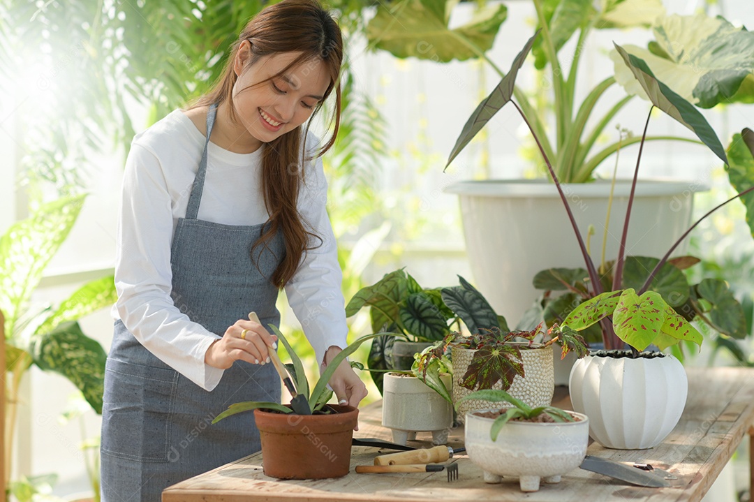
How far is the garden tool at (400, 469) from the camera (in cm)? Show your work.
Opposite edges: (357, 473), (458, 470)
Actual size parallel to the image plane ~ 14.7 cm
Size in pixels = sqrt((458 - 357)**2 + (473 - 470)**2) = 101 px
Focal length ~ 1690 px
Depth = focal length * actual size / size in pixels = 1690 * 14.7 / 101 = 246.0 cm
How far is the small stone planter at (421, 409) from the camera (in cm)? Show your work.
Opposite edges: (382, 409), (453, 409)
Actual size parallel to the image plane ~ 11.0 cm
Size in pixels = 453 - 382 = 71 px
Depth = focal length * actual size / size in pixels = 1690 * 11.0 / 71 = 261.8 cm
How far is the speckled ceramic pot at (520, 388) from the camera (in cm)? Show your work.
Opposite edges: (452, 384), (554, 384)
Actual size parallel to the image plane ~ 15.6 cm
Size in pixels = 554 - 452 = 102 px
Depth = focal length * actual size / size in pixels = 1690 * 15.6 / 102 = 258.5 cm
